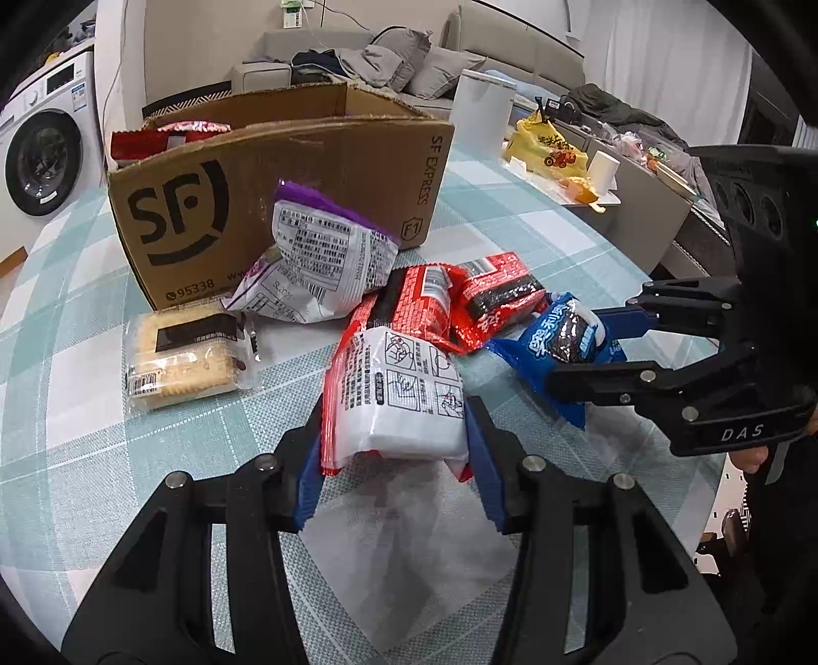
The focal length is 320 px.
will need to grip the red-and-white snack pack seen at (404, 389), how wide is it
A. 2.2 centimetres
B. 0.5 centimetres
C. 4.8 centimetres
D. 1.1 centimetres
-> C. 4.8 centimetres
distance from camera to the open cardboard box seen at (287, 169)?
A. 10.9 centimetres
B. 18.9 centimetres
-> B. 18.9 centimetres
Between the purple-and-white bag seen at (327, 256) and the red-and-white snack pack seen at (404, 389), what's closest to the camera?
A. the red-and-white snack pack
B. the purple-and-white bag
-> A. the red-and-white snack pack
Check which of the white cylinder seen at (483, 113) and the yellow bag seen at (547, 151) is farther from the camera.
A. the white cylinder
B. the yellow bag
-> B. the yellow bag
